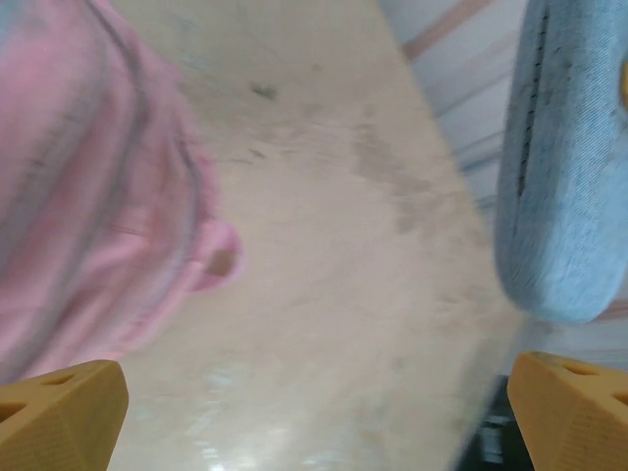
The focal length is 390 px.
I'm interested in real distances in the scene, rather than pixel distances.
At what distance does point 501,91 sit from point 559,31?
1.727 feet

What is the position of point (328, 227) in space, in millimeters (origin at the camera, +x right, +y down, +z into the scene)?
(18, -8, 389)

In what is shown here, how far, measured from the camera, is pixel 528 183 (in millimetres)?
132

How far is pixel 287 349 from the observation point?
31.9cm

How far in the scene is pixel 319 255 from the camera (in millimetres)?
370

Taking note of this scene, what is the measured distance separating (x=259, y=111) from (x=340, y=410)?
286 millimetres

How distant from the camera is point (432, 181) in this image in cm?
54.9

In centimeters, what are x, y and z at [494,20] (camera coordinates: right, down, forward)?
(26.8, -31.4, 55.6)

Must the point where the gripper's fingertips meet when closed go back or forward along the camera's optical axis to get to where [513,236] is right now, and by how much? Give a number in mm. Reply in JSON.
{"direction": "forward", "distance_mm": 41}

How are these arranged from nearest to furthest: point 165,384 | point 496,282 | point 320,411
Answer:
point 165,384
point 320,411
point 496,282

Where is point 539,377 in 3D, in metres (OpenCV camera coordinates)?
(0.049, 0.031, 0.082)

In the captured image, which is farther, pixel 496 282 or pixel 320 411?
pixel 496 282

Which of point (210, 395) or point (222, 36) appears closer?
point (210, 395)

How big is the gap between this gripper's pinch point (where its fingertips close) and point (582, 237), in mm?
102

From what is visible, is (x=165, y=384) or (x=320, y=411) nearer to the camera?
(x=165, y=384)

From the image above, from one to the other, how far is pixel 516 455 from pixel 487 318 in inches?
7.41

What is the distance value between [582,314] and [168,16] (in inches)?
14.55

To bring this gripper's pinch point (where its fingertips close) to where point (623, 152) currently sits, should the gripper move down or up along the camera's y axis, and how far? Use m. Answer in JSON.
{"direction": "up", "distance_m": 0.063}

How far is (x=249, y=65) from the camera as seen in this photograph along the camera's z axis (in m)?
0.380

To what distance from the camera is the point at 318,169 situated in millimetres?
402

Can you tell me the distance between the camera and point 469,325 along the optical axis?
50.8 centimetres

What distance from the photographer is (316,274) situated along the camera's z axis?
1.187ft

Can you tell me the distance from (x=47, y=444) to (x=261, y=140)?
12.65 inches

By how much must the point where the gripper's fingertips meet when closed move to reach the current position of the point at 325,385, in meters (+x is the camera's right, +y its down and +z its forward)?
(0.011, 0.095, 0.240)

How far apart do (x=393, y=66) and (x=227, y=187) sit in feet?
1.241

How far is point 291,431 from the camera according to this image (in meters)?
0.301

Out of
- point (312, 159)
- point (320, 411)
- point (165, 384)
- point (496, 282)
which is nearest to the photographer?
point (165, 384)
